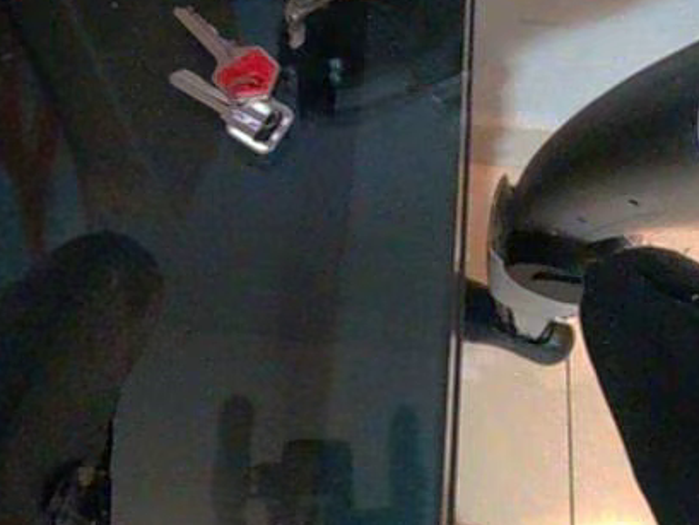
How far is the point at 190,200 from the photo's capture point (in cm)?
22.2

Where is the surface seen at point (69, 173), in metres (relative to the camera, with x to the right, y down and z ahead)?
(-0.092, -0.029, 0.223)

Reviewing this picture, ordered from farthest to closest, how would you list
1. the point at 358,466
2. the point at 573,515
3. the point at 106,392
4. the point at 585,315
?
the point at 573,515, the point at 358,466, the point at 585,315, the point at 106,392

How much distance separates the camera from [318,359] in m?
0.215

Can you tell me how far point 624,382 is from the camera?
9.3cm

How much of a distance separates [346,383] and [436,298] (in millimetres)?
39

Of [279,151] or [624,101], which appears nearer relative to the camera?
[279,151]

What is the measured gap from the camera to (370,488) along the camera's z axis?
0.684ft

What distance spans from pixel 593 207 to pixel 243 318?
0.293 meters

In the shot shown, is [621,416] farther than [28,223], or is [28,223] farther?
[28,223]

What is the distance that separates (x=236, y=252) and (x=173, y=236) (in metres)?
0.021

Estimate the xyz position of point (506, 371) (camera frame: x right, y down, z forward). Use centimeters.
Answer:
(19.7, 13.7, 90.5)

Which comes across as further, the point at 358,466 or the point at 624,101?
the point at 624,101

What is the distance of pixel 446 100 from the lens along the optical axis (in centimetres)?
24.1

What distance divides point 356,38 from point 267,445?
0.140m

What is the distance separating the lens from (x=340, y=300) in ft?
0.720

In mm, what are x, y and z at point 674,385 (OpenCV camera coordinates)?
(37, 14, 83)

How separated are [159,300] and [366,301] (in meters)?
0.122

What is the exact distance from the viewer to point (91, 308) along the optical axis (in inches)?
3.14

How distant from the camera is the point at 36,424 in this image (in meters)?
0.066

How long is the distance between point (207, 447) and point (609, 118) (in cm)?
30.0

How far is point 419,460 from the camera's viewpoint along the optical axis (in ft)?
0.697

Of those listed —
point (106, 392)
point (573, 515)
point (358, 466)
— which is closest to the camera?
point (106, 392)
